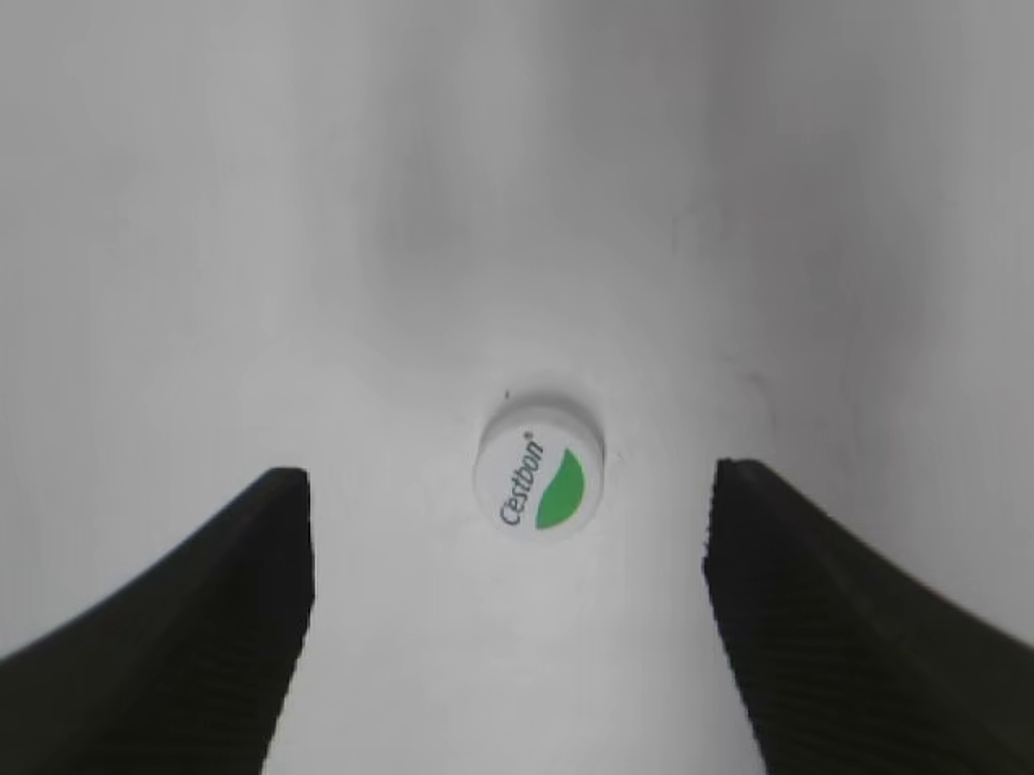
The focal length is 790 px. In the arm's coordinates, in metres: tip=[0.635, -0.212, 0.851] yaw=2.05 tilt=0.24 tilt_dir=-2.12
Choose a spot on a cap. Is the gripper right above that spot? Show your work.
Cap: pixel (542, 475)
Where the gripper would land: (543, 401)
Offset right in the image ~ 0.001 m
Offset up in the image ~ -0.016 m
Image right, in the arm's axes = (cos(yaw), sin(yaw)) = (cos(2.05), sin(2.05)) = (-0.461, 0.887)
Image up, in the arm's axes = (-sin(yaw), cos(yaw)) = (-0.887, -0.461)
Move = offset right * image right + offset up * image up = 0.001 * (-0.461, 0.887) + (-0.016) * (-0.887, -0.461) = (0.014, 0.008) m
New position = tip + move = (0.635, -0.212) + (0.014, 0.008) = (0.649, -0.204) m
Length of the move = sqrt(0.014**2 + 0.008**2) = 0.016 m
Lined up (within 0.02 m)? 0.016 < 0.02, so yes
